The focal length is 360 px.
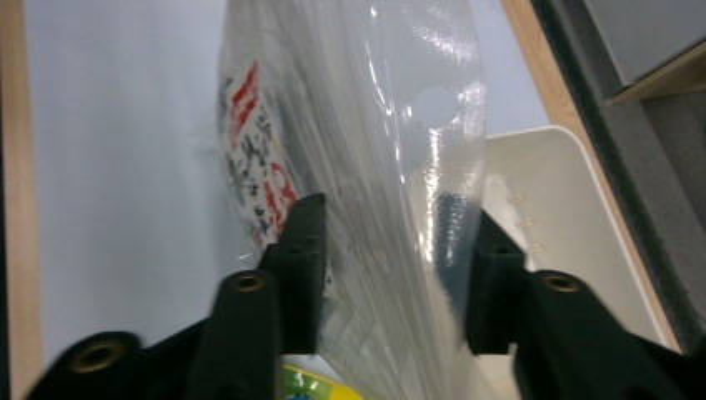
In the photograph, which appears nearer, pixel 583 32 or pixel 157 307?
pixel 157 307

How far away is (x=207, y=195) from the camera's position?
0.302m

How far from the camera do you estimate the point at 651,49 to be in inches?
46.52

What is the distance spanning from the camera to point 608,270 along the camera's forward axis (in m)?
0.282

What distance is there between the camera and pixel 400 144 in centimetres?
8.6

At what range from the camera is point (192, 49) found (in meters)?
0.337

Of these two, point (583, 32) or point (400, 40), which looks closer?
point (400, 40)

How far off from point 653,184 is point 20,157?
1655 millimetres

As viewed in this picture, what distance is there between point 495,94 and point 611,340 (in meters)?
0.400

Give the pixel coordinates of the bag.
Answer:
(375,167)

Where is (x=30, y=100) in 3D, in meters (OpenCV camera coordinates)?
(-0.263, -0.082, 0.294)

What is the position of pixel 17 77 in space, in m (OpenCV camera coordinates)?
(-0.277, -0.102, 0.298)

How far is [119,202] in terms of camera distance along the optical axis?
285mm

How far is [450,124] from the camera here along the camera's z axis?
87mm

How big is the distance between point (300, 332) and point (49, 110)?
338 mm

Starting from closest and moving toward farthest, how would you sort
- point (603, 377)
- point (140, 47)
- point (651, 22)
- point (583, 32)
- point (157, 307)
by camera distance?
point (603, 377) → point (157, 307) → point (140, 47) → point (651, 22) → point (583, 32)

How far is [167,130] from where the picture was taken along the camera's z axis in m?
0.310

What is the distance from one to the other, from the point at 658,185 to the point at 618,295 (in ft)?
4.374
